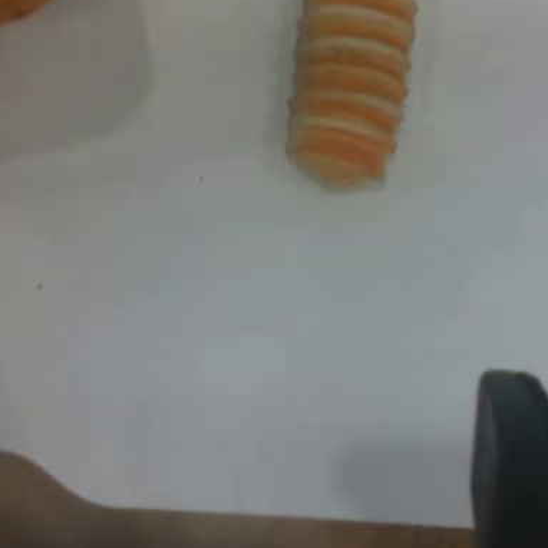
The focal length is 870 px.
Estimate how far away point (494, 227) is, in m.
0.478
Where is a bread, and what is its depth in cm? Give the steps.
Location: (359, 13)
Opposite edges: (298, 51), (409, 65)
Apparent size = √((409 - 298)² + (65 - 51)²) = 112 px
Physical size ≈ 6.0 cm
Distance from the camera = focal length · physical size / apparent size = 870 · 6.0 / 112 = 46.6 cm
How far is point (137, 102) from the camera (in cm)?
49.2
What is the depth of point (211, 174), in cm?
48.3
